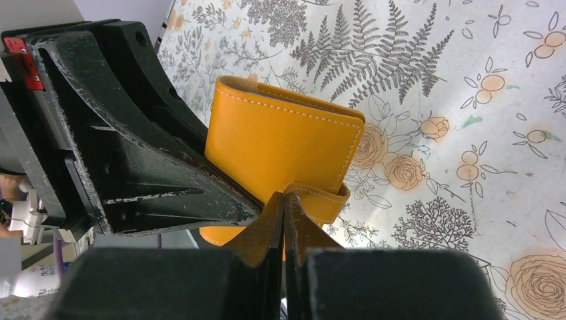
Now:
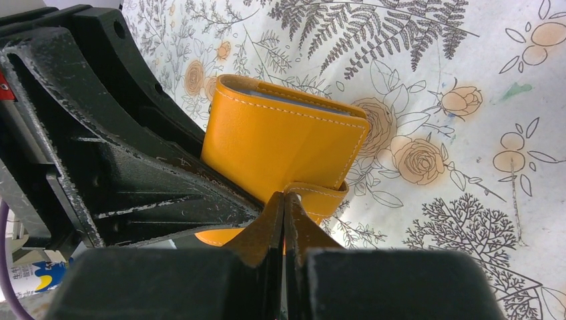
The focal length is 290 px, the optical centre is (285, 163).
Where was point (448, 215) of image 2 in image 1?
[424, 213]
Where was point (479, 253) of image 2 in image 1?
[447, 241]
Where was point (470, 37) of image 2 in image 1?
[440, 81]
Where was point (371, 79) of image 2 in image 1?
[369, 108]
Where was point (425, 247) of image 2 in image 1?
[408, 238]
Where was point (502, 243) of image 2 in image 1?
[463, 234]
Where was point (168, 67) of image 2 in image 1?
[200, 92]
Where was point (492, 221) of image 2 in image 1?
[456, 217]
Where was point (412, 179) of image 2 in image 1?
[398, 186]
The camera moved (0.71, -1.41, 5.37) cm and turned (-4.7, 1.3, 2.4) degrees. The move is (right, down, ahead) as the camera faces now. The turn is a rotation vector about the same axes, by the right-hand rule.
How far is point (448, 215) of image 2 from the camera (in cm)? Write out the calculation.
Match in image 1: (424, 213)
Lens distortion: small
With the camera's turn undone = (424, 213) rotated by (4.7, -1.3, -2.4) degrees = (416, 183)
Disparity in x = 416 - 448 = -32 px
Pixels from centre = 416 - 285 = 131 px
Depth = (focal length * move right - pixels from centre * move ahead) / disparity = (290 * 0.71 - 131 * 5.37) / (-32) = (205.9 - 703.47) / (-32) = -497.57 / (-32) = 15.5 cm
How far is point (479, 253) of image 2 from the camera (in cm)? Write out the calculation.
Match in image 1: (447, 241)
Lens distortion: small
With the camera's turn undone = (447, 241) rotated by (4.7, -1.3, -2.4) degrees = (438, 209)
Disparity in y = 209 - 253 = -44 px
Pixels from centre = 209 - 163 = 46 px
Depth = (focal length * move down - pixels from centre * move ahead) / disparity = (290 * (-1.41) - 46 * 5.37) / (-44) = (-408.9 - 247.02) / (-44) = -655.92 / (-44) = 14.9 cm
